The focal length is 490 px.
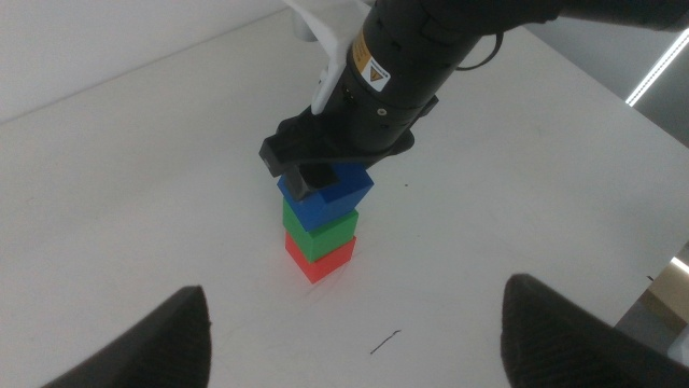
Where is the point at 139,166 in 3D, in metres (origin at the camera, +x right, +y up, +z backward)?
(-0.242, 0.033, -0.578)

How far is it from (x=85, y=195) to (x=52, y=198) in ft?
0.114

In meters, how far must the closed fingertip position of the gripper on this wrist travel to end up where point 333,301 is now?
0.386

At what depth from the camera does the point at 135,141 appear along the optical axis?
0.599m

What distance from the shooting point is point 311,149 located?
313 millimetres

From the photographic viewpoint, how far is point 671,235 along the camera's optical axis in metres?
0.579

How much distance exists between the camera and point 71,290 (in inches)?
19.08

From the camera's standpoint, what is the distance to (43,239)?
514 mm

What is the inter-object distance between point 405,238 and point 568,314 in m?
0.462

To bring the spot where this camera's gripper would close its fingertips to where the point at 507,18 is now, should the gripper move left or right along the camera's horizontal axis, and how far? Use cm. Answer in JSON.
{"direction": "right", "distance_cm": 6.9}

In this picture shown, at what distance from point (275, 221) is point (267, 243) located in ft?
0.093

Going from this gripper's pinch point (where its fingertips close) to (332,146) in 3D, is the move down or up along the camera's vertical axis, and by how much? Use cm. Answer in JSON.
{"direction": "up", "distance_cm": 6.3}

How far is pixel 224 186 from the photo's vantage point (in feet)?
1.869

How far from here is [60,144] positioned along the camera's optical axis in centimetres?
58.7

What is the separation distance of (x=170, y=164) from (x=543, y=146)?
1.572 ft

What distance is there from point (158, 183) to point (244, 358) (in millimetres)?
233

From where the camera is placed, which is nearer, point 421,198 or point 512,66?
point 421,198

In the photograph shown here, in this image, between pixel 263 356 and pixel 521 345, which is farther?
pixel 263 356

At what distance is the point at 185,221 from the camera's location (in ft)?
1.769

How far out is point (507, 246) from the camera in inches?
21.94

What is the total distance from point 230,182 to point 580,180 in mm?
435

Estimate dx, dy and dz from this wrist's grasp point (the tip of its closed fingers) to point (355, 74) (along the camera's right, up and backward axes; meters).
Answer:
(0.003, 0.098, -0.156)

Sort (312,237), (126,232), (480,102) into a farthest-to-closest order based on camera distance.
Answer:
(480,102) → (126,232) → (312,237)

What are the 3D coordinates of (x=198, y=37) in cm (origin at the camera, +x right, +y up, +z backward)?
(-19.9, 21.5, -66.9)

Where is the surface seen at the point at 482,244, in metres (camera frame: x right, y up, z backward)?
(0.159, -0.057, -0.558)

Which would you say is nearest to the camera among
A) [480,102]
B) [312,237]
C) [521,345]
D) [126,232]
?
[521,345]
